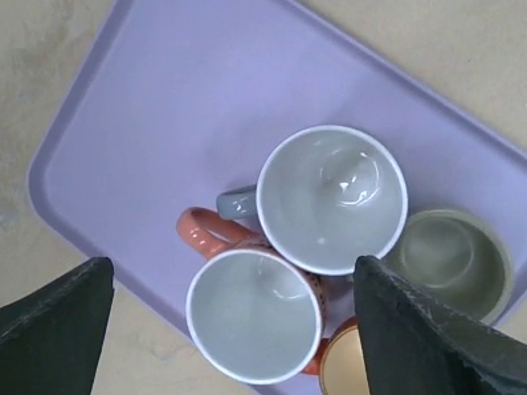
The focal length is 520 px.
left or right for the lavender tray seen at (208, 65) Answer: My answer: left.
the depth at the lavender tray? Measure in cm. Answer: 33.2 cm or so.
